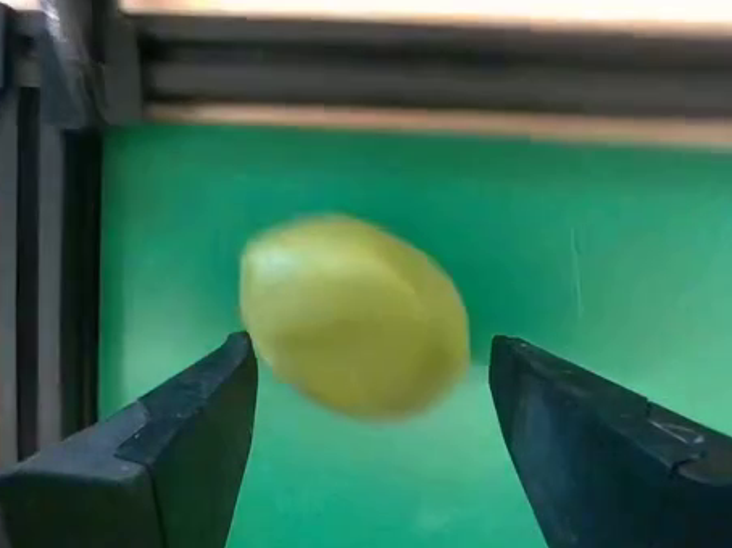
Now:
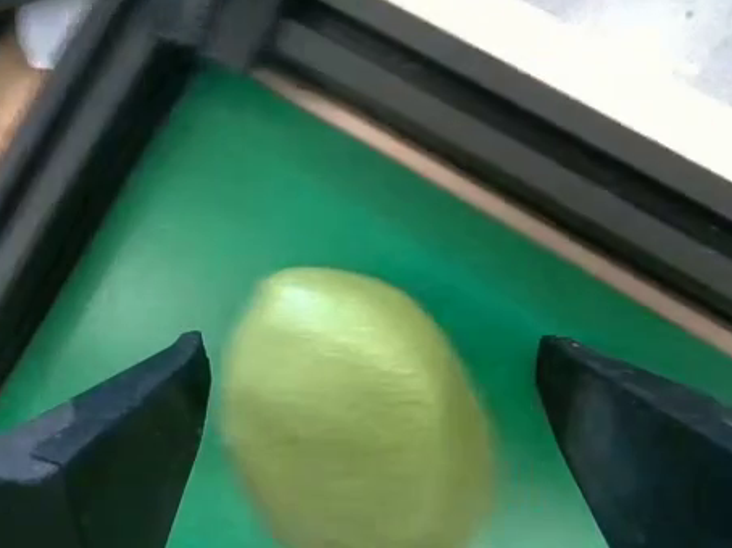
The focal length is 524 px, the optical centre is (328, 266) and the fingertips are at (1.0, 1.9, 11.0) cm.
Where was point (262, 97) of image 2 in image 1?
[167, 129]
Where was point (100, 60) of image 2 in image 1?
[29, 166]
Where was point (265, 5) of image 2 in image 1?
[131, 63]
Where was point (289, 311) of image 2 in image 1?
[272, 268]
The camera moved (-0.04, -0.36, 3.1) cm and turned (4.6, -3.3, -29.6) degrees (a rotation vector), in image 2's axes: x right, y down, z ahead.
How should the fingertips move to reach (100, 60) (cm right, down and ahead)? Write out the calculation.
In image 1: (29, 166)
Lens distortion: small
Without the rotation = (29, 166) rotated by (-4.6, 3.3, 29.6) degrees = (145, 89)
Parallax in x = 145 - 100 = 45 px
Pixels from centre = 145 - 328 = -183 px
Depth = (focal length * move right - pixels from centre * move ahead) / parallax = (524 * (-0.04) - (-183) * 3.1) / 45 = (-20.96 - (-567.3)) / 45 = 546.34 / 45 = 12.1 cm
Right of the camera = (x - centre x) * depth / focal length = (100 - 328) * 12.1 / 524 = -5.3 cm
Down from the camera = (y - centre y) * depth / focal length = (60 - 266) * 12.1 / 524 = -4.8 cm
Offset = (right, down, depth) - fingertips = (-5.3, -4.8, 12.1) - (1.0, 1.9, 11.0) = (-6.3, -6.7, 1.1) cm
Between the fingers? no
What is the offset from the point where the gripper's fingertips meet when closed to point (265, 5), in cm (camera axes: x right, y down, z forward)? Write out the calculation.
In image 1: (131, 63)
Lens distortion: small
Without the rotation = (131, 63) rotated by (-4.6, 3.3, 29.6) degrees = (278, 51)
Parallax in y = 51 - 5 = 46 px
Pixels from centre = 51 - 266 = -215 px
Depth = (focal length * move down - pixels from centre * move ahead) / parallax = (524 * (-0.36) - (-215) * 3.1) / 46 = (-188.64 - (-666.5)) / 46 = 477.86 / 46 = 10.4 cm
Right of the camera = (x - centre x) * depth / focal length = (265 - 328) * 10.4 / 524 = -1.3 cm
Down from the camera = (y - centre y) * depth / focal length = (5 - 266) * 10.4 / 524 = -5.2 cm
Offset = (right, down, depth) - fingertips = (-1.3, -5.2, 10.4) - (1.0, 1.9, 11.0) = (-2.3, -7.1, -0.6) cm
Between the fingers? no
